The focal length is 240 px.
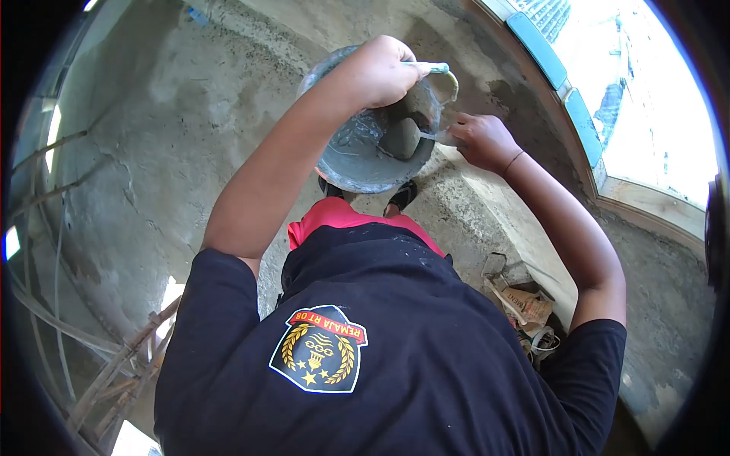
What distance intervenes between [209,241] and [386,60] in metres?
0.275

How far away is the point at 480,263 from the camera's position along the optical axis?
1.507 metres

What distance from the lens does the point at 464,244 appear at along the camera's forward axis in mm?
1453

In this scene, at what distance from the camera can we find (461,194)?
1306 millimetres

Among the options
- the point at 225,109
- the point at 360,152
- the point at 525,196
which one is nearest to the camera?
the point at 525,196

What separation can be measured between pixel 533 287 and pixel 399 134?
1.886 meters

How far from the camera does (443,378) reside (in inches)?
6.74

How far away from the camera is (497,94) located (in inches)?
16.15

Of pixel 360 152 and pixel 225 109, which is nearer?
pixel 360 152

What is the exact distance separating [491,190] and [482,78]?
0.726 m

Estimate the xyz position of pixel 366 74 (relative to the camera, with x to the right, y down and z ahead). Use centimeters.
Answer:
(0.1, -13.3, 16.4)

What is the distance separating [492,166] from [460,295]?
0.676ft

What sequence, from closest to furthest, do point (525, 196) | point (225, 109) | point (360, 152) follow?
point (525, 196)
point (360, 152)
point (225, 109)

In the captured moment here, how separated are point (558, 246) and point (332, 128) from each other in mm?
344

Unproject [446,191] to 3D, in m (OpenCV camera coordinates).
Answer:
(0.481, -0.243, 1.309)

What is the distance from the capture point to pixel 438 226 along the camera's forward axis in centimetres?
142.4

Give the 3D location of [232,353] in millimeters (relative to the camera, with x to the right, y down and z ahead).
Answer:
(-111, 101, 154)

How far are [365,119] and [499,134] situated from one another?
14.10 inches

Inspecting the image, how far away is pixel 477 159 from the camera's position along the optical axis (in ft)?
1.123

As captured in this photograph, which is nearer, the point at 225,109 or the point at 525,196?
the point at 525,196

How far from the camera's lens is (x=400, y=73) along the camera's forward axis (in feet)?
0.578

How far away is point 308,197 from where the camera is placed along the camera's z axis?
1299mm
